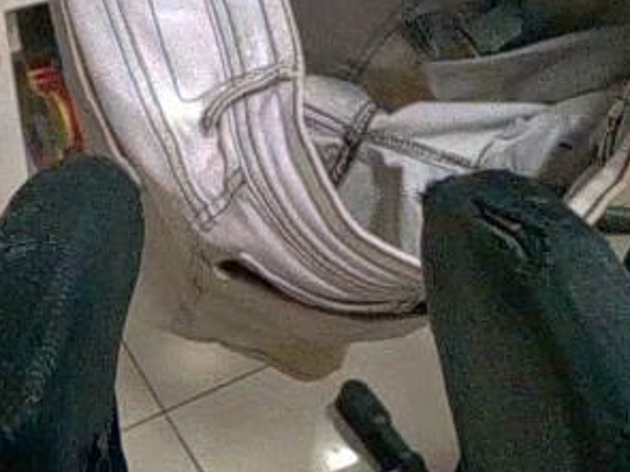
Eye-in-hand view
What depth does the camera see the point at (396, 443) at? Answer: ~101.4cm
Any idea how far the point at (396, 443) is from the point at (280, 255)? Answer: ~72.7cm
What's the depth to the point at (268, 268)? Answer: ~33.0cm
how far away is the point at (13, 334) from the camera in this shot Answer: ~6.7cm
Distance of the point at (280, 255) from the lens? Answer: ~32.9cm
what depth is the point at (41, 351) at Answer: ~6.6cm
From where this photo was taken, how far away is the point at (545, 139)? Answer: ~38.6cm
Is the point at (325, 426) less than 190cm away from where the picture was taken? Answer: yes
